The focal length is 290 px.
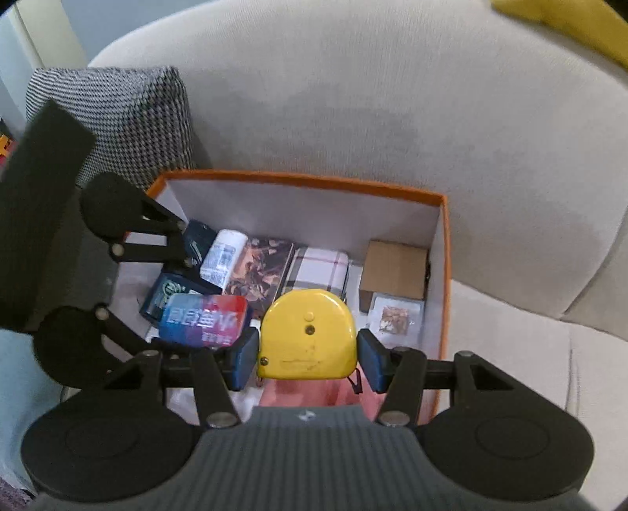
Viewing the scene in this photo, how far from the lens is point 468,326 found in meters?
0.284

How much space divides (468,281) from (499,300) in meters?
0.052

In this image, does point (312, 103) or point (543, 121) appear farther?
point (312, 103)

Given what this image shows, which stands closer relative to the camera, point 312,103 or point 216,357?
point 216,357

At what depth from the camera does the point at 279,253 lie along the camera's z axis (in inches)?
12.49

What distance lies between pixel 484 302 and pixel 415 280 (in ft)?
0.388

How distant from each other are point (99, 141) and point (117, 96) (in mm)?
70

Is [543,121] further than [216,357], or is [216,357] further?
[543,121]

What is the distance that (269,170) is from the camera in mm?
331

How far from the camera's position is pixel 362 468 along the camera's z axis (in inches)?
1.64

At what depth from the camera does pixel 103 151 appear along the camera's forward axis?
28.6 cm

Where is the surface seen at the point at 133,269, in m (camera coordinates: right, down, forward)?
(-0.187, 0.006, 0.272)

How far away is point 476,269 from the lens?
0.980ft

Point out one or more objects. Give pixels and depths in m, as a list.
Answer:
- checked cushion [118, 118]: 0.247 m
- yellow tape [308, 334]: 0.127 m
- orange box [441, 275]: 0.197 m
- sofa [353, 98]: 0.246 m

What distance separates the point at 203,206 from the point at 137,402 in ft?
0.972

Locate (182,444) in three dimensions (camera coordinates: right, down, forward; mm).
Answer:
(-25, 34, 45)

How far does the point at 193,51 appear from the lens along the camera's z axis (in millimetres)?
271

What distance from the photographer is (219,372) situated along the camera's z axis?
8.0 centimetres
